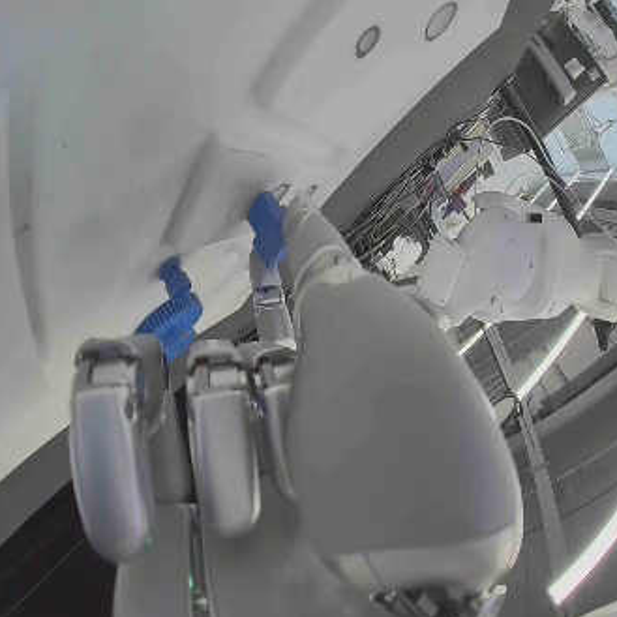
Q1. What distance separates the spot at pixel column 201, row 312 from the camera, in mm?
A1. Roughly 190mm

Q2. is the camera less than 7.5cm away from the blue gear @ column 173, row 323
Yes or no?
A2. No

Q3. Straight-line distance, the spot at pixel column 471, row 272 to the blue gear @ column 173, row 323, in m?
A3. Roughly 0.242m

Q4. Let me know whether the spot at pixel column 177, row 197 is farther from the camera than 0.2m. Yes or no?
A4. No

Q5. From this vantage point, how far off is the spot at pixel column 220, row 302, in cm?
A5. Roughly 26.4cm

